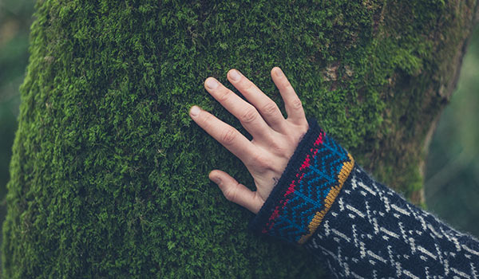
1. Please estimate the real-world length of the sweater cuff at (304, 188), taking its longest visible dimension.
0.110 m
